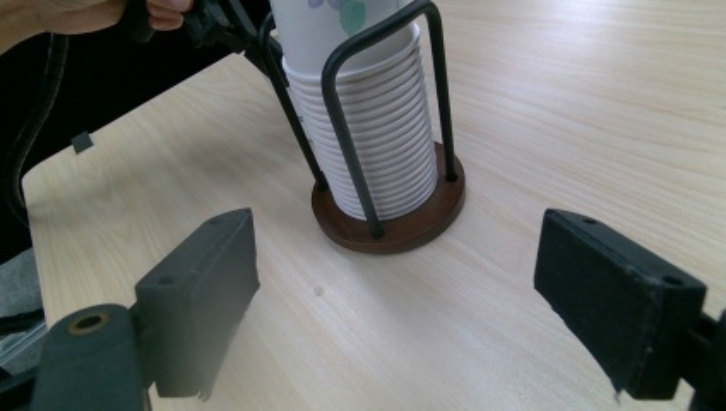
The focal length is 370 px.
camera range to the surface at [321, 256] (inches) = 9.6
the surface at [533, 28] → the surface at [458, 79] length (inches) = 4.3
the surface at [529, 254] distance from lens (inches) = 8.2
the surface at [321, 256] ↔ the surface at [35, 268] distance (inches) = 60.6
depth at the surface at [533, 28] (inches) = 14.7
